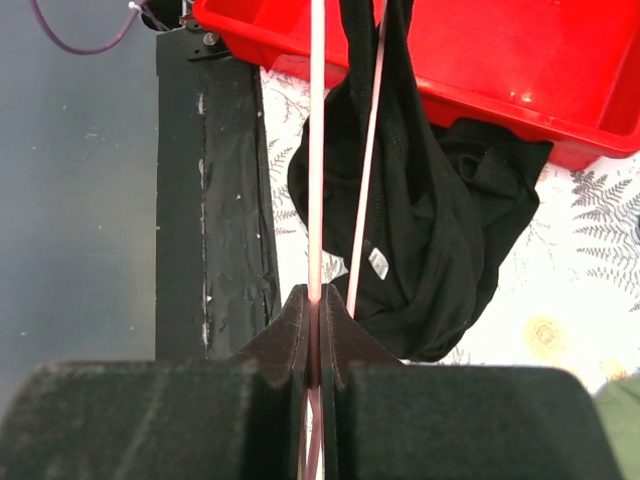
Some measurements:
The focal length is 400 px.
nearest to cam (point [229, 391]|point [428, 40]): Point [229, 391]
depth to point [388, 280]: 0.308 meters
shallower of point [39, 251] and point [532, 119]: Point [532, 119]
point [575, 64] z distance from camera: 0.402 meters
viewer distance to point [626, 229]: 0.356 meters
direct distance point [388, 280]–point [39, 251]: 0.407 meters
